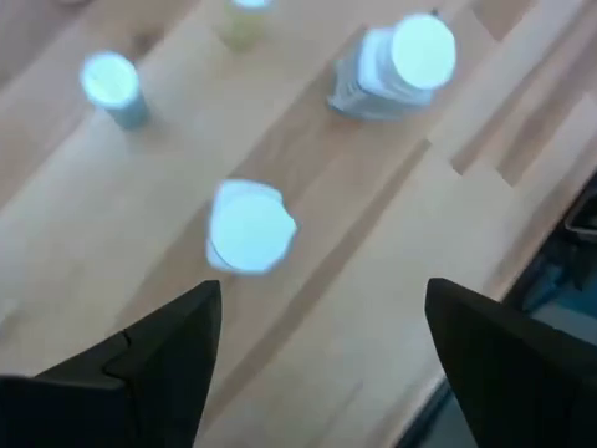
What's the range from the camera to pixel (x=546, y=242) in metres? 0.343 m
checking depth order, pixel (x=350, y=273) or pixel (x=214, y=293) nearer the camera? pixel (x=214, y=293)
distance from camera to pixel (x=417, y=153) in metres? 0.308 m
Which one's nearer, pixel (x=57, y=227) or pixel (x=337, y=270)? pixel (x=57, y=227)
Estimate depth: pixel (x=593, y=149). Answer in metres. 0.354 m
